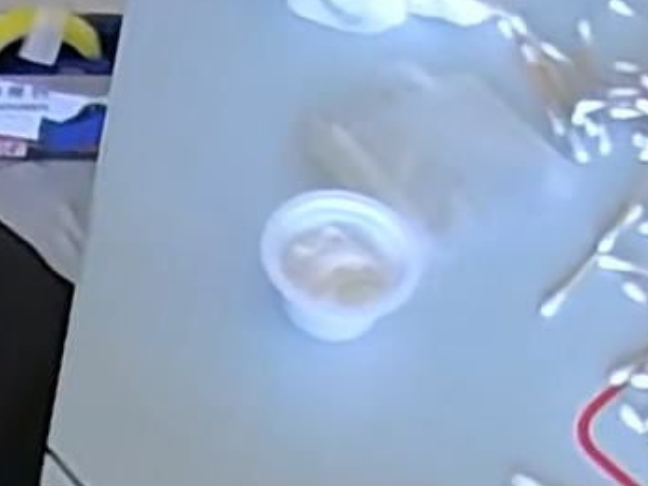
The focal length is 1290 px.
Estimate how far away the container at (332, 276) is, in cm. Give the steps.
Endpoints: (260, 263), (425, 263)
Real size ~ 5.9 cm
Size in pixels = 425 - 260 = 165 px
Depth = focal length * real size / size in pixels = 1290 * 5.9 / 165 = 46.1 cm
